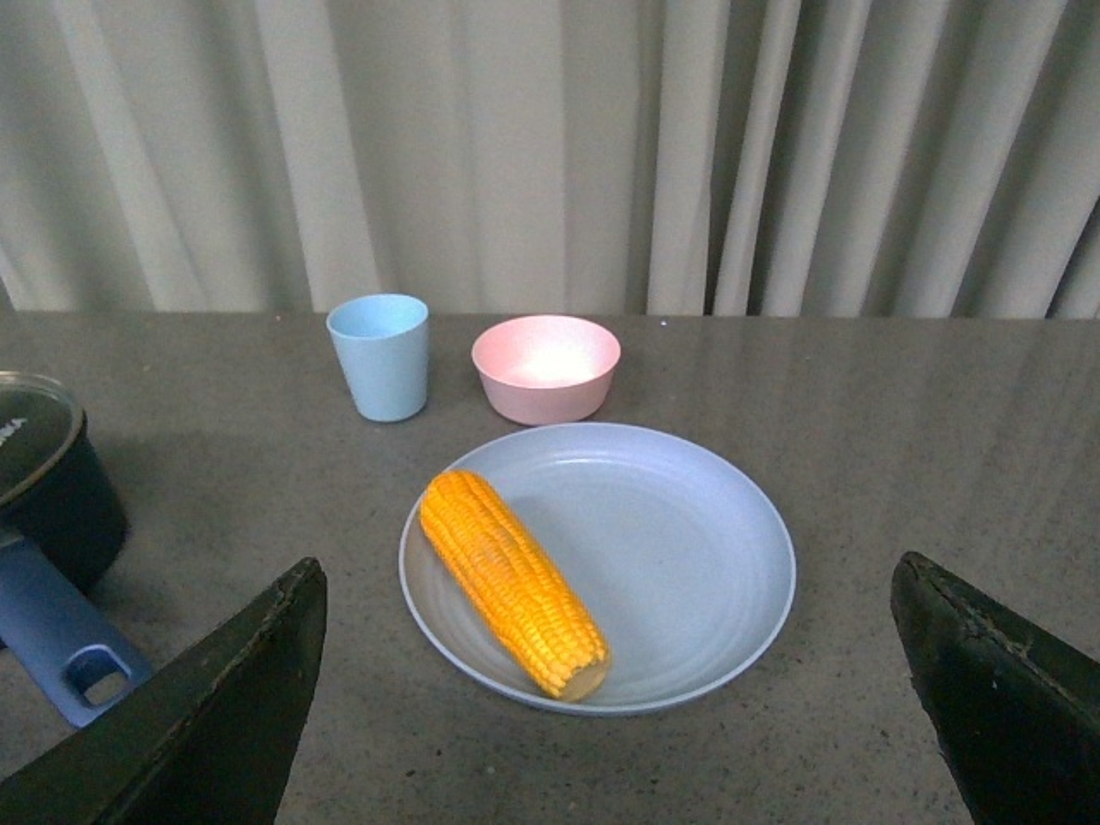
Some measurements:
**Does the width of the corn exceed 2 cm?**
Yes

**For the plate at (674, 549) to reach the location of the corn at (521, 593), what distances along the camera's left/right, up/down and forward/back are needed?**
9.1 cm left / 0.6 cm down / 8.6 cm back

